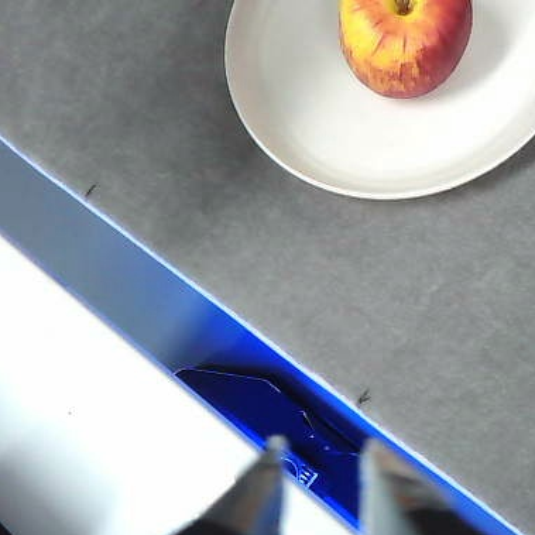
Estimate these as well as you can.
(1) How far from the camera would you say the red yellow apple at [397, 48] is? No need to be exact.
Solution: The camera is 32 centimeters from the red yellow apple at [397, 48].
